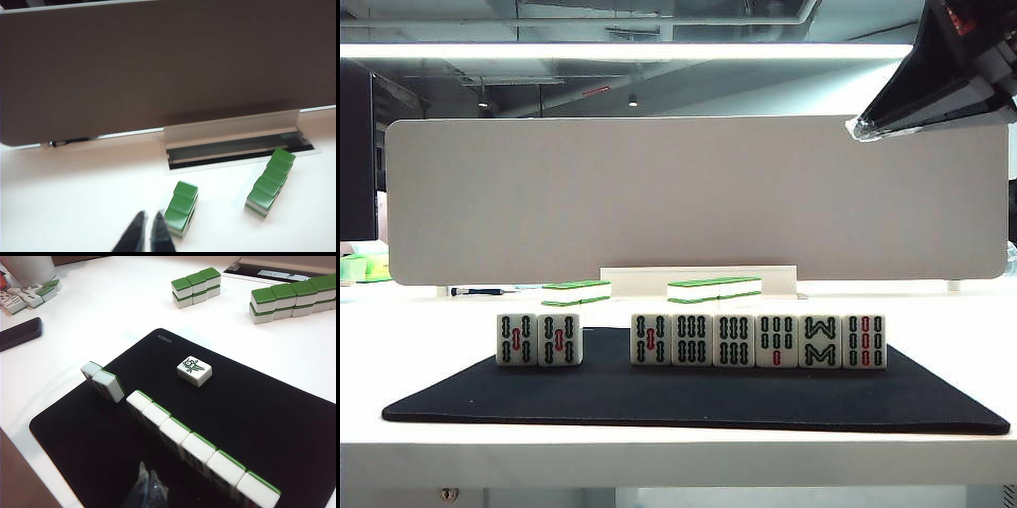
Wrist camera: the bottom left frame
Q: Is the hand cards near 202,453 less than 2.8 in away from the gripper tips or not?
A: No
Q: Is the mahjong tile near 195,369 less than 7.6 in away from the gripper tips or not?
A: No
